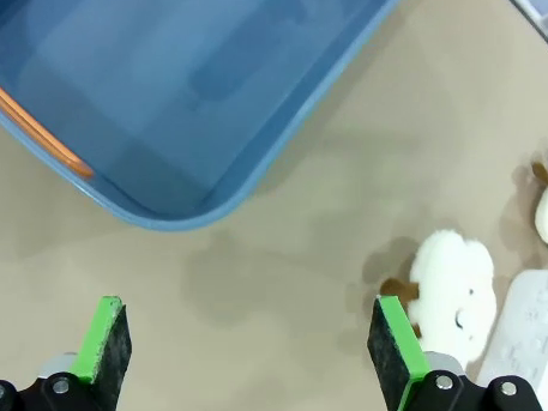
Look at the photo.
pixel x=417, y=251 z-depth: 29.0cm
pixel x=238, y=118 depth value: 26.3cm
d(pixel x=64, y=197, pixel x=186, y=52): 11.8cm
depth at pixel x=519, y=175: 31.8cm
pixel x=521, y=235 depth estimate: 31.5cm
how much farther pixel x=447, y=5 is than pixel x=64, y=197: 7.3cm
